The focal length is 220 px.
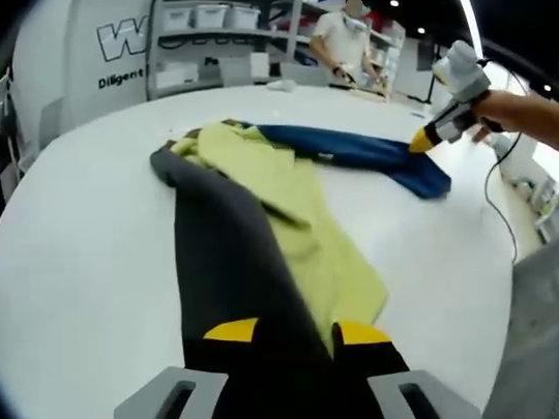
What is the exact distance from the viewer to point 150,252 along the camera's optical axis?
6.24 inches

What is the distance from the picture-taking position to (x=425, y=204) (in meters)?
0.25

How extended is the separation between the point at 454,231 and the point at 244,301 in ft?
0.83

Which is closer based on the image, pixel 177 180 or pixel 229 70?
pixel 177 180

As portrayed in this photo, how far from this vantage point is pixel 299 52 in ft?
8.59

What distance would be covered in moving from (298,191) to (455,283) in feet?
0.59

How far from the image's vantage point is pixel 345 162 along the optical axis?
11.87 inches

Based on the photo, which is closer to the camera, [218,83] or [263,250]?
[263,250]

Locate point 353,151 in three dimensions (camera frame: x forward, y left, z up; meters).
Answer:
(0.290, -0.102, 0.083)

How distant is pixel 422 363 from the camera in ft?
0.31

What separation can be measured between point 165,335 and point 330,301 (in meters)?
0.11

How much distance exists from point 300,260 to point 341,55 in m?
1.66

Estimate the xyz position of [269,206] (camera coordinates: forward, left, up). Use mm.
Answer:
(185, 8, 3)

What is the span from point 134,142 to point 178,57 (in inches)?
92.93

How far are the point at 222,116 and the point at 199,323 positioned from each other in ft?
1.55

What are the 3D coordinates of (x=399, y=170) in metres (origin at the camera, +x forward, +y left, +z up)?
(0.297, -0.181, 0.063)

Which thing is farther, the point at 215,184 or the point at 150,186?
the point at 150,186

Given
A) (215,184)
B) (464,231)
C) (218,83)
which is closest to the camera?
(215,184)

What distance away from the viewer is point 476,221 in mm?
228

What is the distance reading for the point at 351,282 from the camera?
14.3 centimetres

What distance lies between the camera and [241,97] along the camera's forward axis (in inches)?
27.45

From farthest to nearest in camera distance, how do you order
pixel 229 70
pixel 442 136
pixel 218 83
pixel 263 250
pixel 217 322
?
1. pixel 218 83
2. pixel 229 70
3. pixel 442 136
4. pixel 263 250
5. pixel 217 322

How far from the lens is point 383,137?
46.6 cm
